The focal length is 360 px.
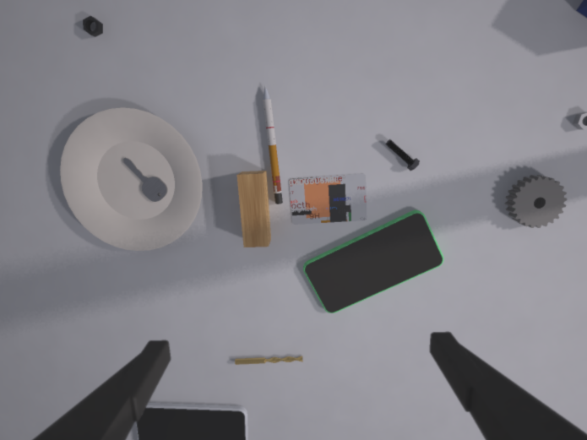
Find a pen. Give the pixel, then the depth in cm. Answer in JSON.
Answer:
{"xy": [272, 147], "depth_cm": 39.0}

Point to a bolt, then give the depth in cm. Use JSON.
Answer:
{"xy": [403, 155], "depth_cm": 38.5}

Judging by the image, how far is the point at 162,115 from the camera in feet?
1.300

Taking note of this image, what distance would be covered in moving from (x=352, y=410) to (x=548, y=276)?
0.970 ft

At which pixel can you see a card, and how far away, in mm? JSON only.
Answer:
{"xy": [328, 198], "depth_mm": 410}

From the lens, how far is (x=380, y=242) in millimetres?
412

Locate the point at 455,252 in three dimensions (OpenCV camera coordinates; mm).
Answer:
(189, 38, 419)

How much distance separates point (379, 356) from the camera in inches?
18.05

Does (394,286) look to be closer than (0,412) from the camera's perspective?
Yes

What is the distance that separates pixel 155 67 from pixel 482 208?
1.282 feet

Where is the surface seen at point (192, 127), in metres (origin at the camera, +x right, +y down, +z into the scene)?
(-0.112, -0.102, 0.398)

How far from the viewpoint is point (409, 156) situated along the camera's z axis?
15.20 inches

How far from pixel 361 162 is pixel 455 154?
0.102 metres

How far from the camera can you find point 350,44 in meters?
0.369

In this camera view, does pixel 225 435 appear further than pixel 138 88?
Yes

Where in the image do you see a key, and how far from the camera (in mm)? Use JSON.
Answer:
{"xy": [149, 183], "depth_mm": 409}

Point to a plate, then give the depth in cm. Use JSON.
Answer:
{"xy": [119, 189], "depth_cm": 41.6}

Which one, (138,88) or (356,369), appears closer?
(138,88)

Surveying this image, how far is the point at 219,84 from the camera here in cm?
38.5

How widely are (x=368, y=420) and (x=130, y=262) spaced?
373 mm

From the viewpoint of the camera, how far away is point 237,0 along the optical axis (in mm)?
364

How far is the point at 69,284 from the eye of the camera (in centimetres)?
45.4

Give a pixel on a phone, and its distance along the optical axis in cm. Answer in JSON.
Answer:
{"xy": [374, 262], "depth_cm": 41.8}
